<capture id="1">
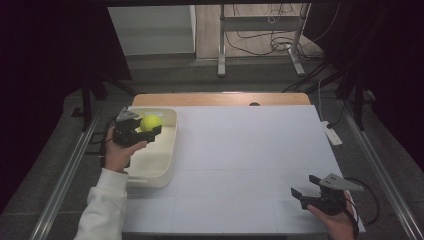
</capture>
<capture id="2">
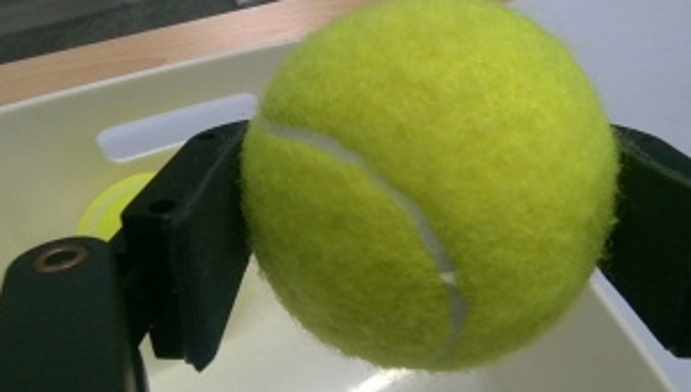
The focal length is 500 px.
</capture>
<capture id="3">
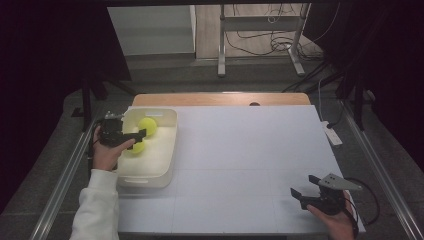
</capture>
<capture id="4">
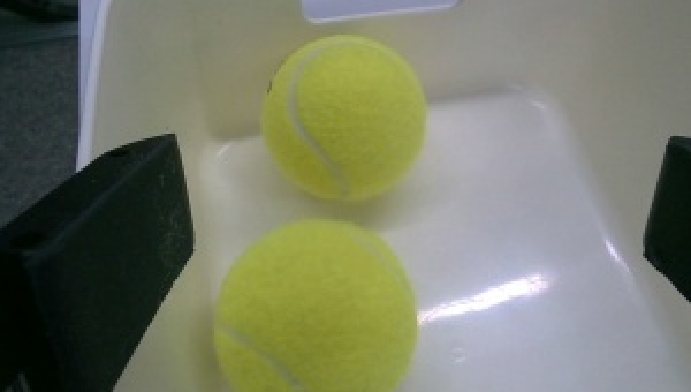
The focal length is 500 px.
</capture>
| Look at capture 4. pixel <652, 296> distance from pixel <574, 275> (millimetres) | 33 |
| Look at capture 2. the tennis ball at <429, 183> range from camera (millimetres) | 74 |
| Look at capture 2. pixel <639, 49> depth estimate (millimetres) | 369 |
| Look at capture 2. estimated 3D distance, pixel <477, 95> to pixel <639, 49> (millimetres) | 373 |
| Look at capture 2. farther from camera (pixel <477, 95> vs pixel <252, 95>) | pixel <252, 95> |
